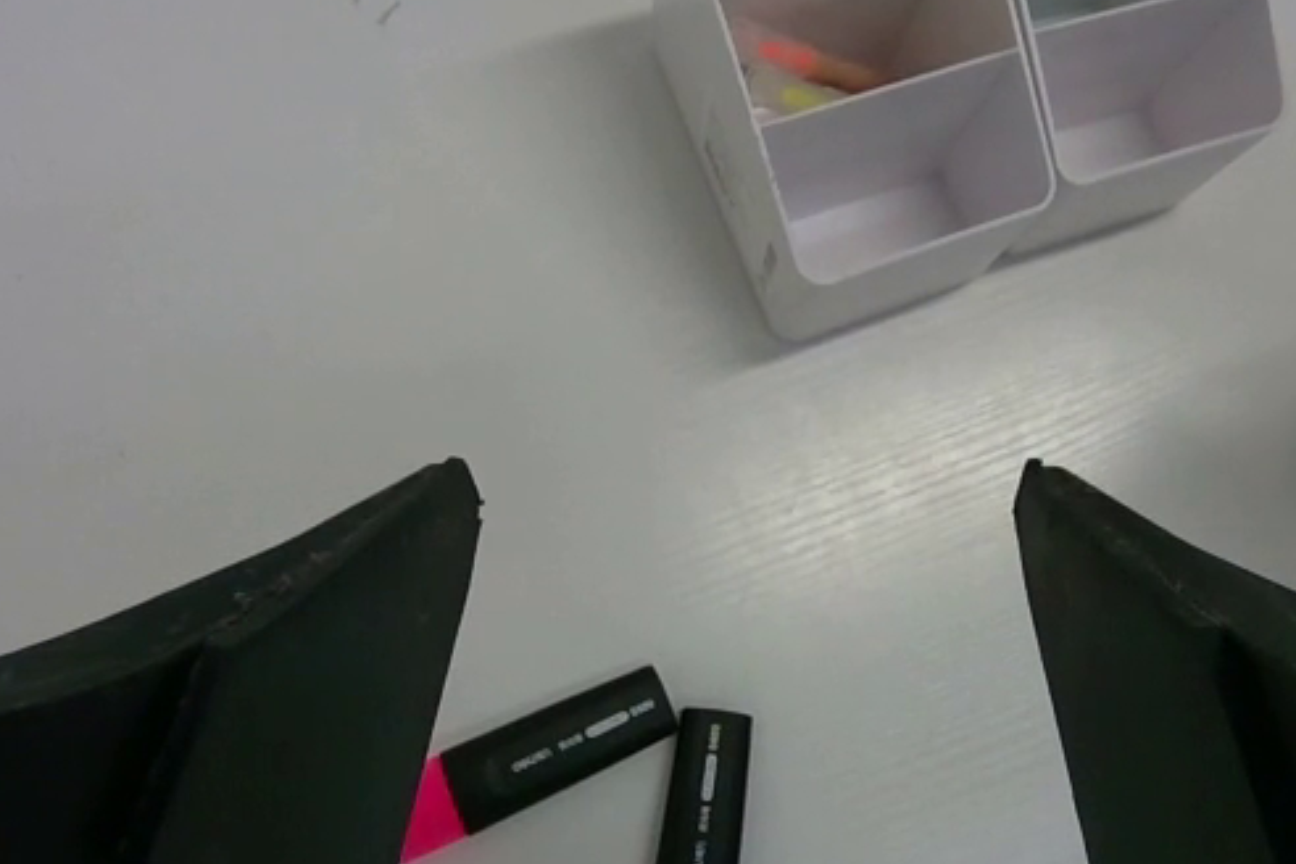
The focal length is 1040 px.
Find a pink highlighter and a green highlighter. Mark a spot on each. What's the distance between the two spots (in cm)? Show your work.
Pink highlighter: at (530, 754), depth ≈ 32.8 cm
Green highlighter: at (696, 833), depth ≈ 32.8 cm
Difference in the image plane ≈ 5.9 cm
Depth difference = 32.8 - 32.8 = 0.0 cm
Total distance = √(difference in the image plane² + depth difference²) = √(5.9² + 0.0²) = 5.9 cm
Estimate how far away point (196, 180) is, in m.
0.377
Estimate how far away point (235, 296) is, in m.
0.368
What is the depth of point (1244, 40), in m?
0.371
